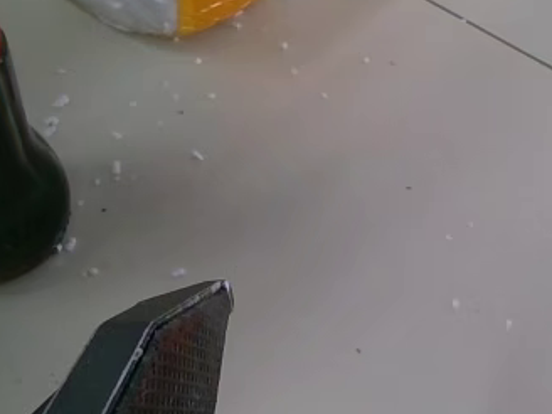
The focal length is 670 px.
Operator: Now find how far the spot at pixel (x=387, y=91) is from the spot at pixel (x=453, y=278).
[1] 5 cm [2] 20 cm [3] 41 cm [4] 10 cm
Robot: [4] 10 cm
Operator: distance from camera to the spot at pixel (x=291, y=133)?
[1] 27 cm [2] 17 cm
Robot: [1] 27 cm
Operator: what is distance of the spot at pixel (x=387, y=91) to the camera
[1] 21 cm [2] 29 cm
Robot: [2] 29 cm
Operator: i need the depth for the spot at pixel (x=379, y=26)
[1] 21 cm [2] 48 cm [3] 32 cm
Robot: [3] 32 cm
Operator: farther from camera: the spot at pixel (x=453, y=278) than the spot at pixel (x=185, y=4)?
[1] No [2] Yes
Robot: [1] No
